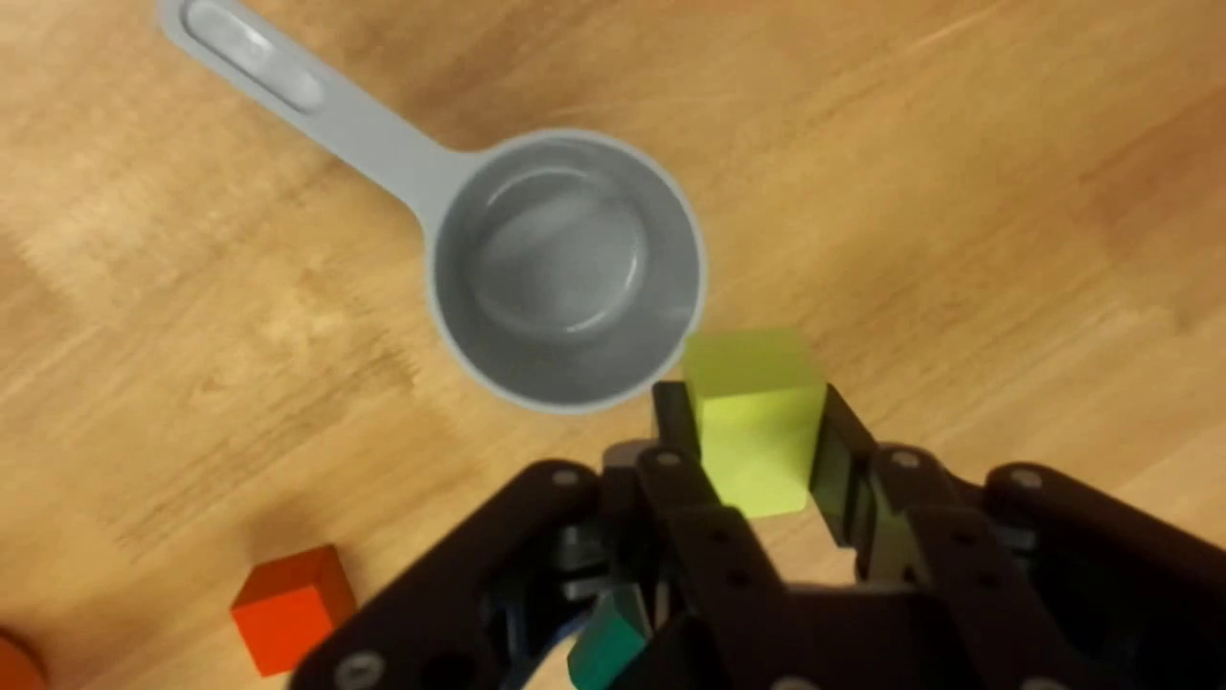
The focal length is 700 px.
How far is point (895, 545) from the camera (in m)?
0.11
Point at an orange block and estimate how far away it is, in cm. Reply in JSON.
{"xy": [295, 602], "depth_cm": 26.1}
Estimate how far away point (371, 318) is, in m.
0.27
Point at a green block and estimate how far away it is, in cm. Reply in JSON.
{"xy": [755, 381], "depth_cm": 15.0}
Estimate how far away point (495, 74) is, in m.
0.25
